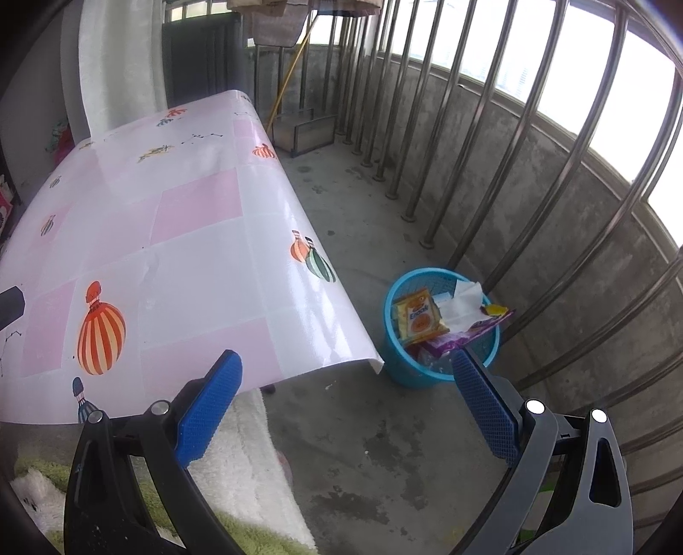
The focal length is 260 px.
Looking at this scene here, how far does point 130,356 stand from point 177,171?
0.245m

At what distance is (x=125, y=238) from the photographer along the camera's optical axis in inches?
7.60

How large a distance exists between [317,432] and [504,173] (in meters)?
0.734

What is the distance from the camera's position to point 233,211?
22.9 centimetres

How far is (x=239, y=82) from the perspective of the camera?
0.765 meters

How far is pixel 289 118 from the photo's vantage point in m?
1.194

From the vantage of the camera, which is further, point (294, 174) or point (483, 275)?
point (294, 174)

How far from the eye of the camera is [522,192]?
594 millimetres

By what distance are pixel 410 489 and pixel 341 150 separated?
1.424 metres

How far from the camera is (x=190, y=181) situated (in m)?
0.254

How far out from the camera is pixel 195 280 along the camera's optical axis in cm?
17.8

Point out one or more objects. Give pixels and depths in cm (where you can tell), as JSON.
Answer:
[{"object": "table", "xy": [179, 238], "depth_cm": 20.0}, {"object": "blue basket", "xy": [399, 366]}]

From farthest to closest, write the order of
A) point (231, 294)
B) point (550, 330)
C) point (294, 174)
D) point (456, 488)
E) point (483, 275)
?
point (294, 174) → point (483, 275) → point (550, 330) → point (456, 488) → point (231, 294)

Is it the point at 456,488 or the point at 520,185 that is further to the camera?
the point at 520,185

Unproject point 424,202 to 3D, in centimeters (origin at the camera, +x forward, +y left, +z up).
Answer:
(99.0, -30.7, 31.3)

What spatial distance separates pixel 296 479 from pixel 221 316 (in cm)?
47.7

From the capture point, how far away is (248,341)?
158mm

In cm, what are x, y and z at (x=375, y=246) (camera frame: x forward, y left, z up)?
(86.7, -9.3, 11.3)
